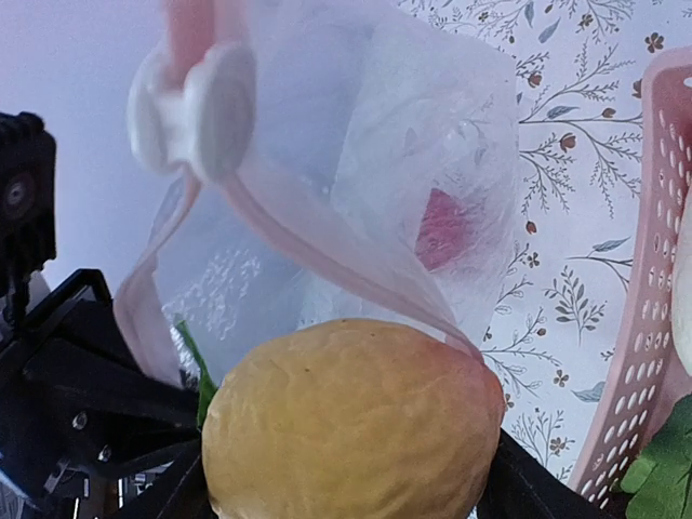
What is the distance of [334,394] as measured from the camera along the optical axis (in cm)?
7.2

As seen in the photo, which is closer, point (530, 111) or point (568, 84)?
point (568, 84)

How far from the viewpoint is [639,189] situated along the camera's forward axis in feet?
0.61

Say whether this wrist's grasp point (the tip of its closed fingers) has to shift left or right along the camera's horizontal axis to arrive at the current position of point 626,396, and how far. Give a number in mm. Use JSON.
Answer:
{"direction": "right", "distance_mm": 126}

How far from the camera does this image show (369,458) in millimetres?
64

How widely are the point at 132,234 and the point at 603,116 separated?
67.8 centimetres

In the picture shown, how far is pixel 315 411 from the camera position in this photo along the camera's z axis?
0.07 meters

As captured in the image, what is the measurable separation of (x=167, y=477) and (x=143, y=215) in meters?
0.62

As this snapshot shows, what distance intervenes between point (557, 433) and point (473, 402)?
0.674 feet

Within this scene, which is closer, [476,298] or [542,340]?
[542,340]

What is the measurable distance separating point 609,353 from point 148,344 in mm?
251

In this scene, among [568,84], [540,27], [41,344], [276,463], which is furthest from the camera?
[540,27]

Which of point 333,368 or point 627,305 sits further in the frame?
point 627,305

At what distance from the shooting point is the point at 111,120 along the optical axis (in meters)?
0.51

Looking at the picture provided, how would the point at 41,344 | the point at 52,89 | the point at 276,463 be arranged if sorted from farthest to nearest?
the point at 52,89 → the point at 41,344 → the point at 276,463

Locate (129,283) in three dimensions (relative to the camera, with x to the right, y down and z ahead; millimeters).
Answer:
(-66, 8, 99)

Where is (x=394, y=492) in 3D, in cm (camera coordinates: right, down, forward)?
(0.9, 4.6, 6.1)

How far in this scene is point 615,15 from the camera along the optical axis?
0.19m

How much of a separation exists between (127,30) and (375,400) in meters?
0.70

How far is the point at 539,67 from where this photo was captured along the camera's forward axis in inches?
10.44

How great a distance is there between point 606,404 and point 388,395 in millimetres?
118

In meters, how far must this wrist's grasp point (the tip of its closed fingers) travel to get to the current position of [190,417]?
0.05

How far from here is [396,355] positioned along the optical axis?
79 mm

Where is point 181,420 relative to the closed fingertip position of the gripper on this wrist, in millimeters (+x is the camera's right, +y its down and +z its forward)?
(-56, 1, 11)

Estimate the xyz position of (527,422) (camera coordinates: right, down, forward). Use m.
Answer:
(0.136, 0.125, 0.238)

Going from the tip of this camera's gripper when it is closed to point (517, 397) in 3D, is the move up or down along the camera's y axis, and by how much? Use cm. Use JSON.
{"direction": "down", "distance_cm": 5.7}

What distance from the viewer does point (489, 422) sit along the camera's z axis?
7.5 centimetres
